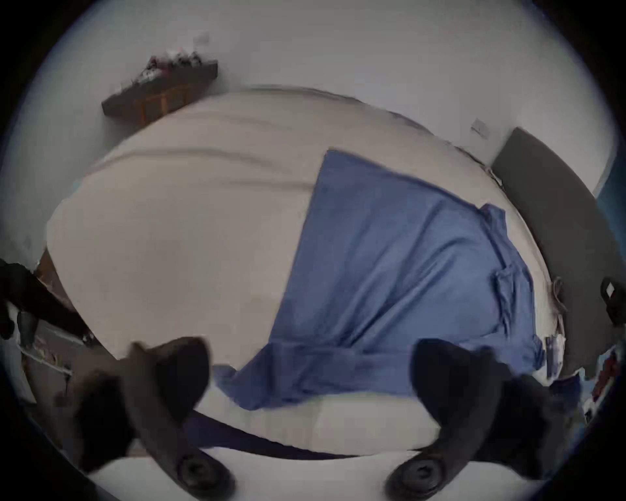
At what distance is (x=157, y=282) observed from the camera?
0.534 ft

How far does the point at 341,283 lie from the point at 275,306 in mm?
74

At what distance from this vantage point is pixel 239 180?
26.8 cm

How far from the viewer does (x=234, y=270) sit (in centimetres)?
18.8

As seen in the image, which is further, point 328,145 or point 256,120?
point 256,120

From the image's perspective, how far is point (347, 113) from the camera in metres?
0.592

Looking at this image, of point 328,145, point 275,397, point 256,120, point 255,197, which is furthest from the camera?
point 256,120

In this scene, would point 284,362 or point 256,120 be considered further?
point 256,120

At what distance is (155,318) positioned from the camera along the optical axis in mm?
141

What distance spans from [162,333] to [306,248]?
0.614 feet

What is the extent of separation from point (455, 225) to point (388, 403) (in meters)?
0.317

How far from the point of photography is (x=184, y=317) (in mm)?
151

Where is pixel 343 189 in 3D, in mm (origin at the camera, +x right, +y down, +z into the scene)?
(49, -100, 285)

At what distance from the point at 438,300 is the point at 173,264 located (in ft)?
1.086

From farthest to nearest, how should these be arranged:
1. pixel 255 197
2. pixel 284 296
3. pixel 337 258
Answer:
1. pixel 255 197
2. pixel 337 258
3. pixel 284 296

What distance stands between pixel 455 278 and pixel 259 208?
0.984 ft

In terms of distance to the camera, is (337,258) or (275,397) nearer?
(275,397)

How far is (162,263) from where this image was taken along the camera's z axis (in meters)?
0.176

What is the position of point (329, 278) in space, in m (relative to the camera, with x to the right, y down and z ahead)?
(0.018, 0.029, 0.199)

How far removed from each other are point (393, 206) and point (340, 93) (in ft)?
3.806

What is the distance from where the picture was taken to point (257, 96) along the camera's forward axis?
65.6 centimetres

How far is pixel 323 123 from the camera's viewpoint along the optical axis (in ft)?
1.530

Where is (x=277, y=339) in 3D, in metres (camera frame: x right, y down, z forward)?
(-0.034, 0.083, 0.160)
